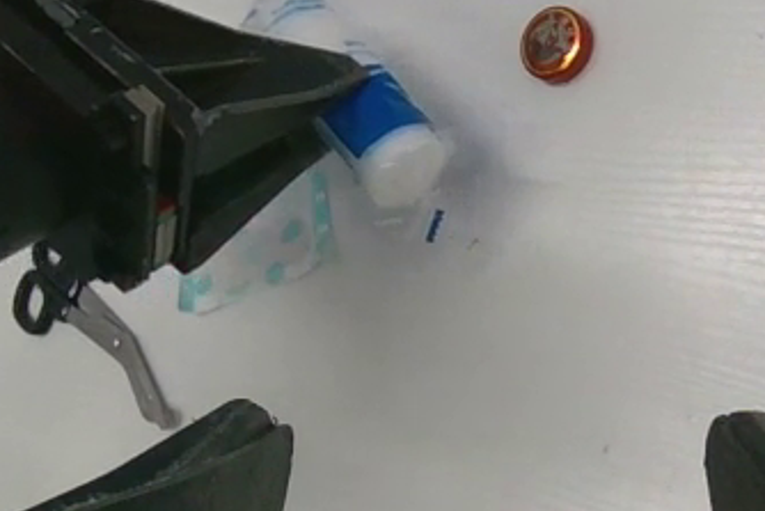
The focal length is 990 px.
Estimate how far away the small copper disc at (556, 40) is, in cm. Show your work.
Physical size ≈ 2.6 cm
Endpoints: (556, 8), (556, 81)
Apparent size = 81 − 8 = 73 px
Distance from the camera = focal length × physical size / apparent size = 990 × 2.6 / 73 = 35.3 cm
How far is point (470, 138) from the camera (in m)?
0.366
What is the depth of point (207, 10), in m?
0.458
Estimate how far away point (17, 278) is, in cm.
52.3
